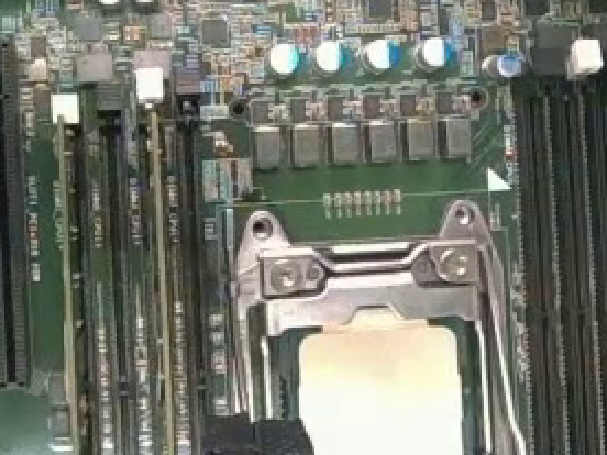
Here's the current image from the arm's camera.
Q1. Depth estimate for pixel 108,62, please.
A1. 0.222 m

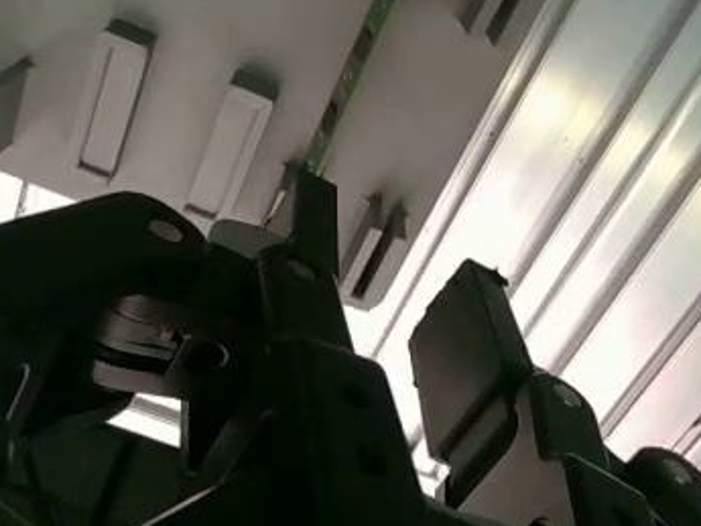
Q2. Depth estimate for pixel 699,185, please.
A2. 0.320 m

